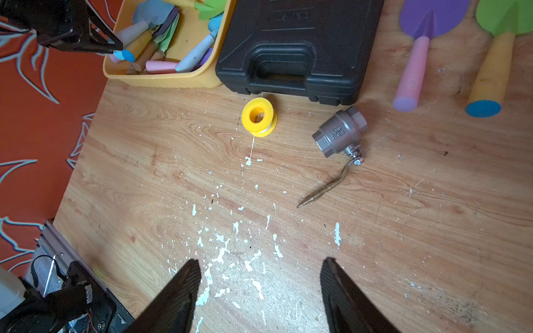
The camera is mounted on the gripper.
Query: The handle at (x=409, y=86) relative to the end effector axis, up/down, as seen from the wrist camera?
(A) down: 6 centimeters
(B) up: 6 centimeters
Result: (B)
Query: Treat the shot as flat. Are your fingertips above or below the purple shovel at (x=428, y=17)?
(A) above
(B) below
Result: (B)
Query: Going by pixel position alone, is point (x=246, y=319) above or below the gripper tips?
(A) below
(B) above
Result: (A)
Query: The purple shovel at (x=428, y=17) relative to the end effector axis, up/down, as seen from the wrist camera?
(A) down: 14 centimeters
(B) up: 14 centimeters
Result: (B)
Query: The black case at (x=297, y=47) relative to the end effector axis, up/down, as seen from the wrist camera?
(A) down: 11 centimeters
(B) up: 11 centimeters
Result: (B)
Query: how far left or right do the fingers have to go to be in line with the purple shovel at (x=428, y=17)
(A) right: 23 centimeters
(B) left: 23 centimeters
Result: (A)
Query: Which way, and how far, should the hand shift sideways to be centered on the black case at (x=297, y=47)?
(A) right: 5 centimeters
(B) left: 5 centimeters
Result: (A)
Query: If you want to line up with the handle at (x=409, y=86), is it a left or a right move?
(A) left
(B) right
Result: (B)
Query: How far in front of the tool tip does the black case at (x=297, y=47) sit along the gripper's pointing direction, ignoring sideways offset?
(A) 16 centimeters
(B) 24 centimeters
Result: (B)
